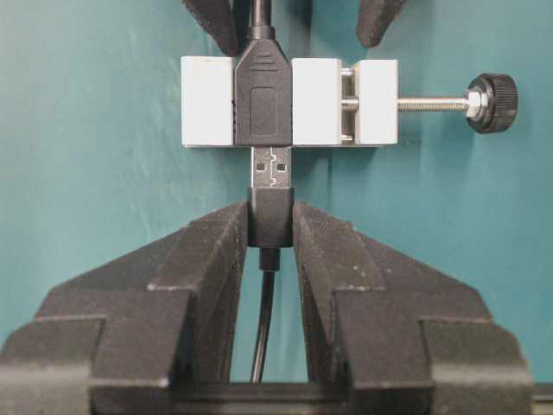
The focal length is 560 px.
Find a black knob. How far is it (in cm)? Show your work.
Position in the image: (496, 116)
Opposite edges: (491, 132), (494, 73)
Apparent span = sqrt((494 - 491)**2 + (132 - 73)**2) = 59 px
Real span ~ 1.7 cm
Distance from the camera = focal length * real span / apparent span = 560 * 1.7 / 59 = 16.1 cm
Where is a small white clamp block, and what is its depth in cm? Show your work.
Position in the image: (208, 78)
Opposite edges: (206, 56), (206, 145)
Apparent span = 145 - 56 = 89 px
Real span ~ 2.3 cm
Distance from the camera = focal length * real span / apparent span = 560 * 2.3 / 89 = 14.5 cm
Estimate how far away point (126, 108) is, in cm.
16.9
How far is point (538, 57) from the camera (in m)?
0.188
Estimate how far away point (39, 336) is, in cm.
7.1
